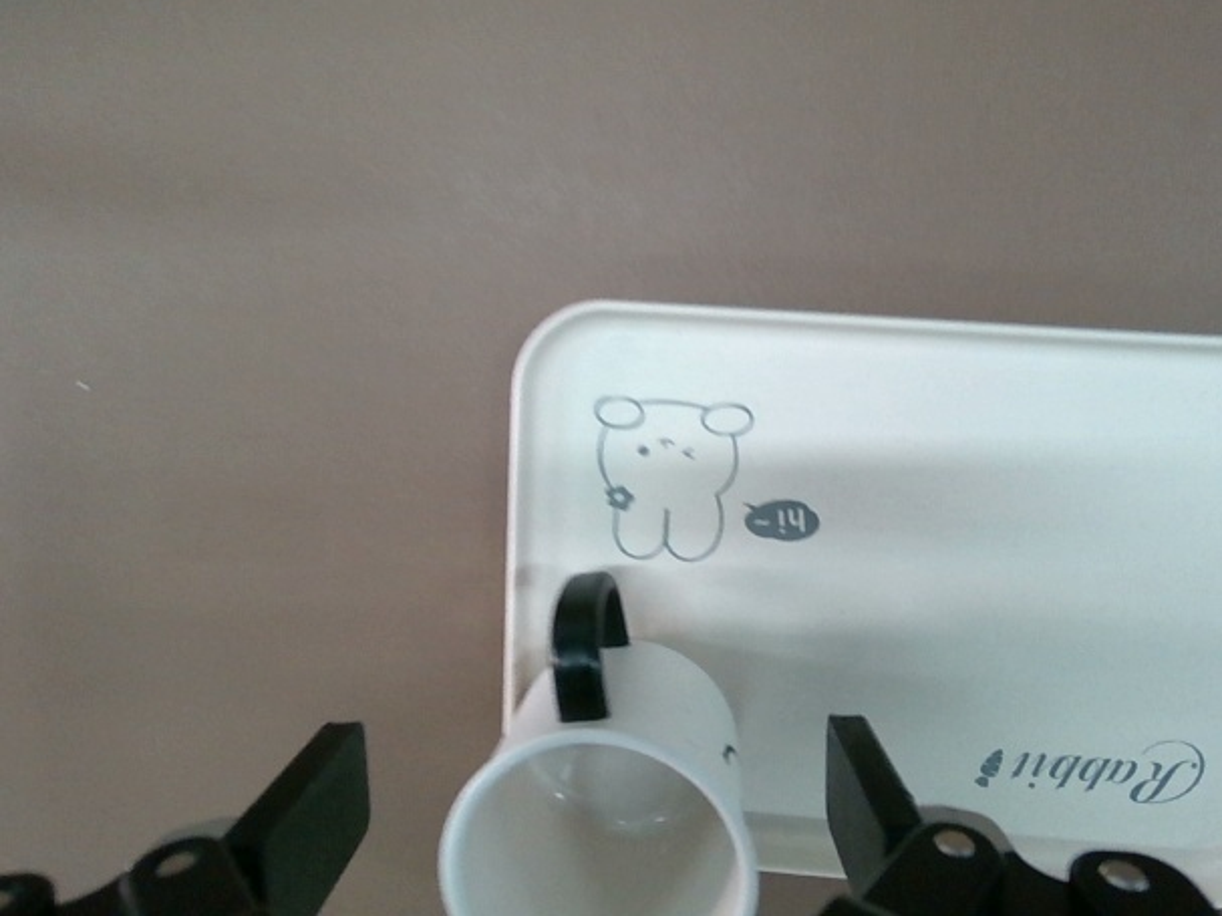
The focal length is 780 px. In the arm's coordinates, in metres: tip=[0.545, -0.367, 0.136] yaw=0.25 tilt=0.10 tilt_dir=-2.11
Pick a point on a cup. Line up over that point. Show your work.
Cup: pixel (600, 810)
Going straight down, the gripper lands at: (649, 544)
Offset right in the picture ≈ -0.021 m
Offset up in the picture ≈ -0.111 m
Picture right, in the arm's axes = (cos(yaw), sin(yaw)) = (cos(0.25), sin(0.25)) = (0.969, 0.247)
Picture up, in the arm's axes = (-sin(yaw), cos(yaw)) = (-0.247, 0.969)
Move = offset right × picture right + offset up × picture up = -0.021 × (0.969, 0.247) + (-0.111) × (-0.247, 0.969) = (0.007, -0.113) m
New position = tip + move = (0.545, -0.367) + (0.007, -0.113) = (0.552, -0.480) m
Length of the move = √(0.007² + (-0.113)²) = 0.113 m
Lined up already (within 0.02 m)? 0.113 ≥ 0.02, so no
